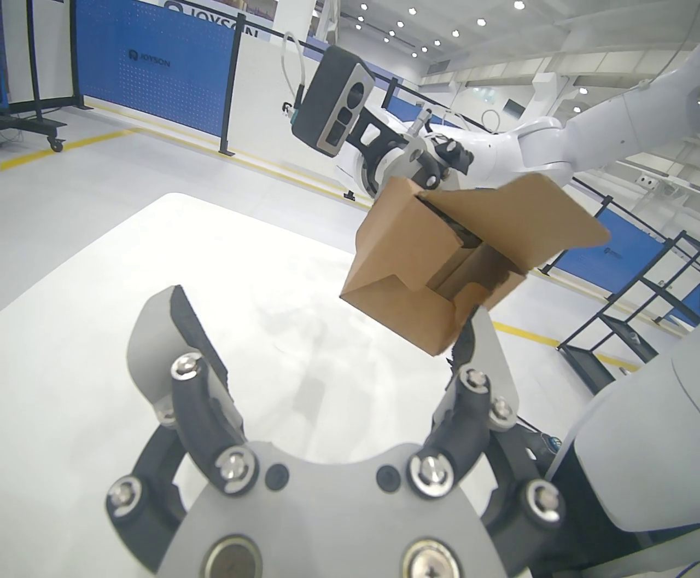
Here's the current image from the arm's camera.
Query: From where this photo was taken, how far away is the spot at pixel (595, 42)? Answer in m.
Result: 3.075 metres.
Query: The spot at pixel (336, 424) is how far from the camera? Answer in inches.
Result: 11.6 inches.
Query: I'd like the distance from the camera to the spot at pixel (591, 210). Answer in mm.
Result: 2940 millimetres.
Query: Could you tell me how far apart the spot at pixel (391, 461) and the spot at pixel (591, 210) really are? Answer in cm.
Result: 433.4 centimetres.
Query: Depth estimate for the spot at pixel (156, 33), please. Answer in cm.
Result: 209.2 centimetres.
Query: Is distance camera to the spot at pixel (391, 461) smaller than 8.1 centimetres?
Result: Yes.
